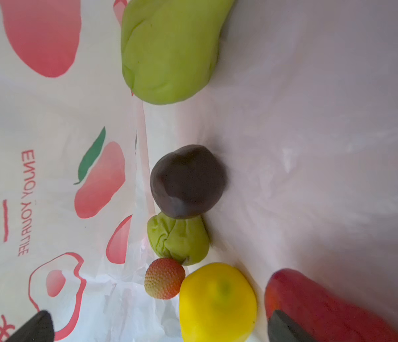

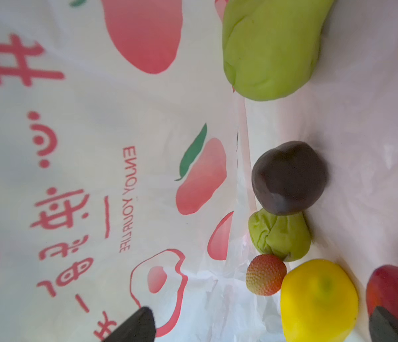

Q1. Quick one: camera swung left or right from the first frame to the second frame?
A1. Left

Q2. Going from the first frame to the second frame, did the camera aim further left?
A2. Yes

